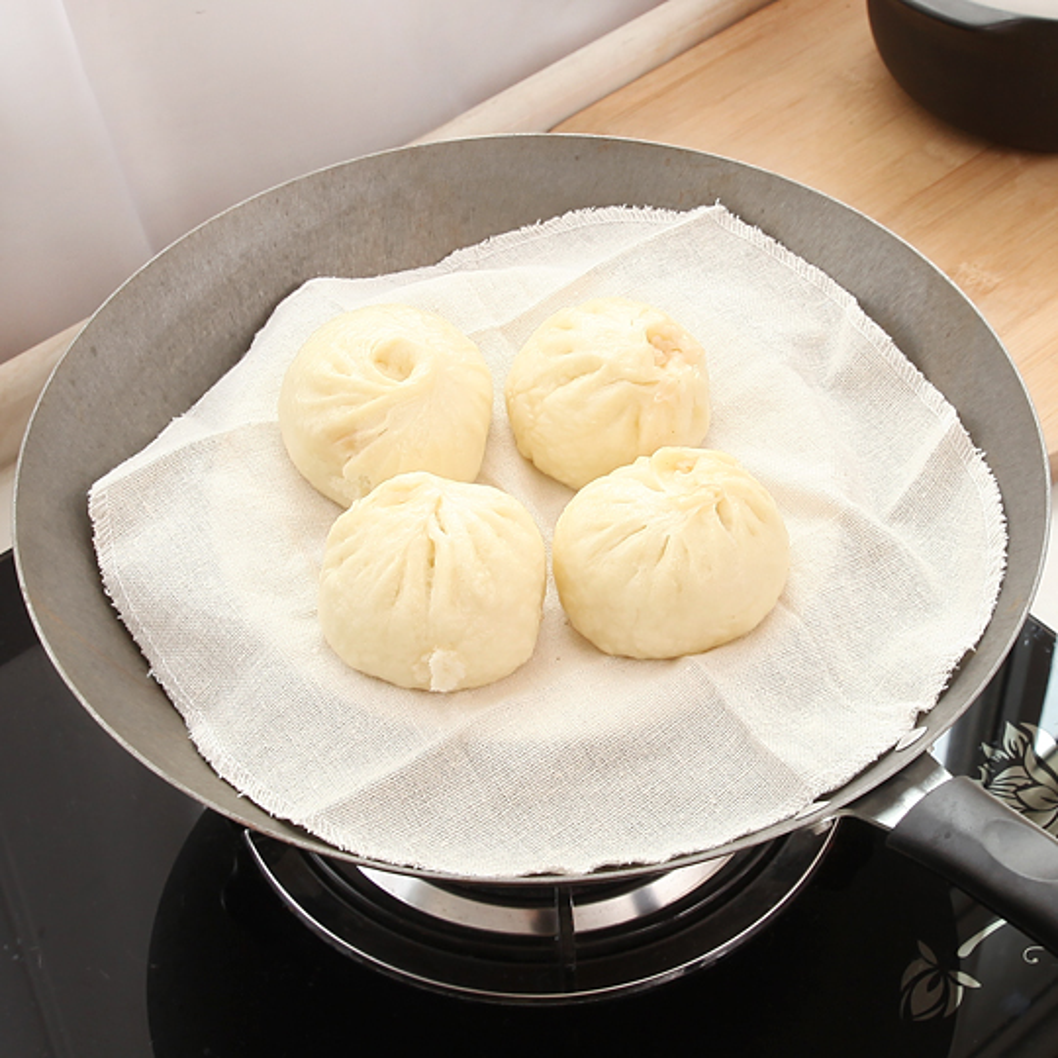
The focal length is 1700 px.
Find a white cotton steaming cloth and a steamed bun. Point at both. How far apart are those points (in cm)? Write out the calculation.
White cotton steaming cloth: at (577, 700), depth: about 52.7 cm
Steamed bun: at (671, 555), depth: about 52.7 cm
Offset across the image: about 5.4 cm
Depth offset = 52.7 - 52.7 = 0.0 cm
Total distance = sqrt(offset across the image^2 + depth offset^2) = sqrt(5.4^2 + 0.0^2) = 5.4 cm
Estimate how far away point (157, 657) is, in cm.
53.8
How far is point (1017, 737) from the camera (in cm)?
57.5
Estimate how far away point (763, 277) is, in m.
0.635
